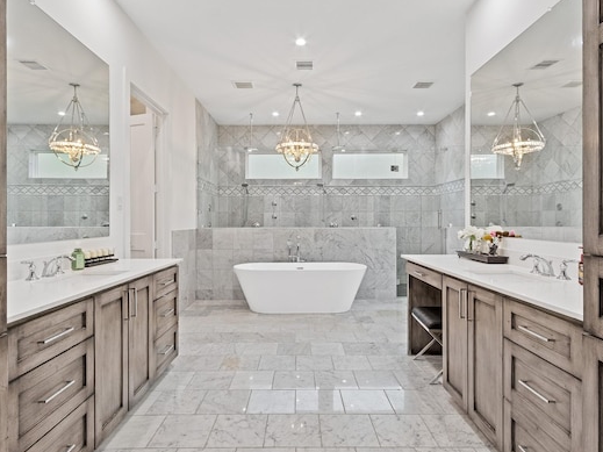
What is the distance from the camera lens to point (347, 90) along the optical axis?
17.9 ft

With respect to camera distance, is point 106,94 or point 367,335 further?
point 367,335

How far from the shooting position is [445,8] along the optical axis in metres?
3.39

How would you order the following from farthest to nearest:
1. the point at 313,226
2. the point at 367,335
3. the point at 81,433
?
the point at 313,226 > the point at 367,335 > the point at 81,433

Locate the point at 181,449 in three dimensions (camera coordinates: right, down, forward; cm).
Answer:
(-62, 115, 211)

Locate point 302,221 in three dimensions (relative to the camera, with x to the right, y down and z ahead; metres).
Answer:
(0.02, -0.09, 7.39)

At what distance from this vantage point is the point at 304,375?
121 inches

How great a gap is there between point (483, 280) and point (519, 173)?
103 centimetres

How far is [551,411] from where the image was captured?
1.54 metres

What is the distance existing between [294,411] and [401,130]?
19.6ft

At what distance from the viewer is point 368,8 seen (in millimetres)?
3400

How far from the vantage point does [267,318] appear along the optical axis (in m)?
4.92

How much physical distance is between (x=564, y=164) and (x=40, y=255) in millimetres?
3092

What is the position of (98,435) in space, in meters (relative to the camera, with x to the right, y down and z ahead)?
(-1.00, 1.03, 2.02)

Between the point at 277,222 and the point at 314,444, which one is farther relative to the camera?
the point at 277,222

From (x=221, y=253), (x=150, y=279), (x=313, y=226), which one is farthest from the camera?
(x=313, y=226)

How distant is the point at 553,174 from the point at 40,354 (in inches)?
110

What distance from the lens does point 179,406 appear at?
2.59 metres

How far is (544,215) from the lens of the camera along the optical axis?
251cm

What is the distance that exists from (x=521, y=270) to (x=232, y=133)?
19.3 ft

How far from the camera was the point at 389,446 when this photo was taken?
2.11 m

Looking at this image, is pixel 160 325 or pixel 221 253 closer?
pixel 160 325

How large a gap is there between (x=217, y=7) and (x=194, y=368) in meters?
2.96
